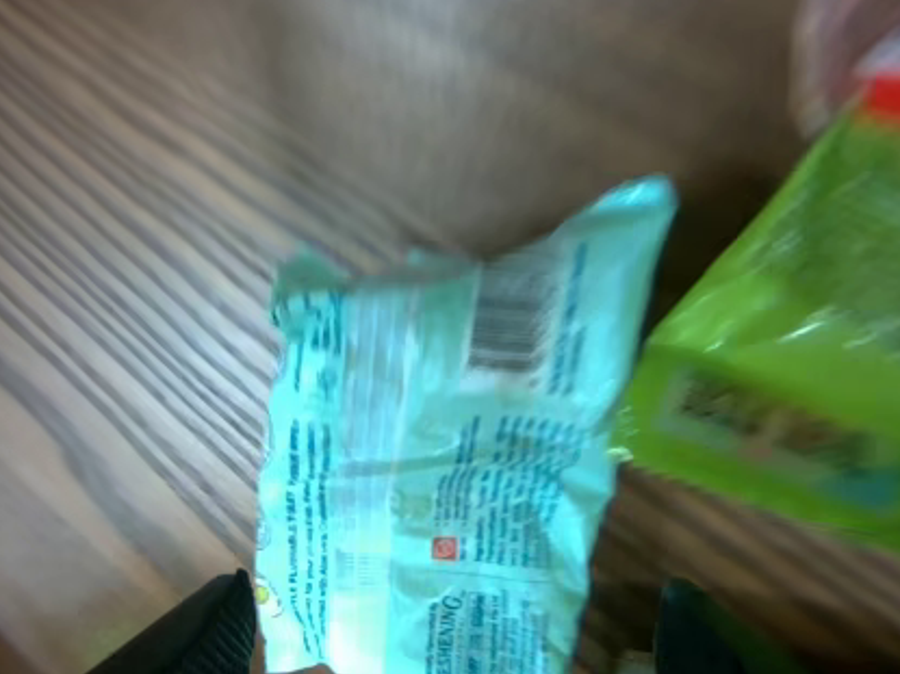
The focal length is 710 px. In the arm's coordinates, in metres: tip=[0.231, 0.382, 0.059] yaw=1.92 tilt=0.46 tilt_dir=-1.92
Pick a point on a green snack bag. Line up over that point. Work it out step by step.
Green snack bag: pixel (890, 386)
Spot straight below the gripper: (540, 494)
Offset right in the picture ≈ 0.058 m
Offset up in the picture ≈ 0.026 m
Picture right, in the arm's axes = (cos(yaw), sin(yaw)) = (cos(1.92), sin(1.92)) = (-0.342, 0.940)
Picture up, in the arm's axes = (-sin(yaw), cos(yaw)) = (-0.940, -0.342)
Move = offset right · picture right + offset up · picture up = 0.058 · (-0.342, 0.940) + 0.026 · (-0.940, -0.342) = (-0.044, 0.046) m
New position = tip + move = (0.231, 0.382) + (-0.044, 0.046) = (0.187, 0.428) m
Distance to move = √((-0.044)² + 0.046²) = 0.064 m
Lined up to begin with (within 0.02 m)? 0.064 ≥ 0.02, so no
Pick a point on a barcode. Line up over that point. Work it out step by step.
Barcode: pixel (515, 306)
Spot straight below the gripper: (540, 494)
Offset right in the picture ≈ -0.003 m
Offset up in the picture ≈ 0.038 m
Picture right, in the arm's axes = (cos(yaw), sin(yaw)) = (cos(1.92), sin(1.92)) = (-0.342, 0.940)
Picture up, in the arm's axes = (-sin(yaw), cos(yaw)) = (-0.940, -0.342)
Move = offset right · picture right + offset up · picture up = -0.003 · (-0.342, 0.940) + 0.038 · (-0.940, -0.342) = (-0.035, -0.016) m
New position = tip + move = (0.231, 0.382) + (-0.035, -0.016) = (0.196, 0.366) m
Distance to move = √((-0.035)² + (-0.016)²) = 0.038 m
Lined up to begin with (within 0.02 m)? 0.038 ≥ 0.02, so no
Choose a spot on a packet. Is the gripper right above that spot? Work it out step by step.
Packet: pixel (439, 482)
Spot straight below the gripper: (540, 494)
Offset right in the picture ≈ -0.019 m
Offset up in the picture ≈ 0.003 m
Picture right, in the arm's axes = (cos(yaw), sin(yaw)) = (cos(1.92), sin(1.92)) = (-0.342, 0.940)
Picture up, in the arm's axes = (-sin(yaw), cos(yaw)) = (-0.940, -0.342)
Move = offset right · picture right + offset up · picture up = -0.019 · (-0.342, 0.940) + 0.003 · (-0.940, -0.342) = (0.004, -0.019) m
New position = tip + move = (0.231, 0.382) + (0.004, -0.019) = (0.235, 0.363) m
Distance to move = √(0.004² + (-0.019)²) = 0.019 m
Lined up (within 0.02 m)? 0.019 < 0.02, so yes
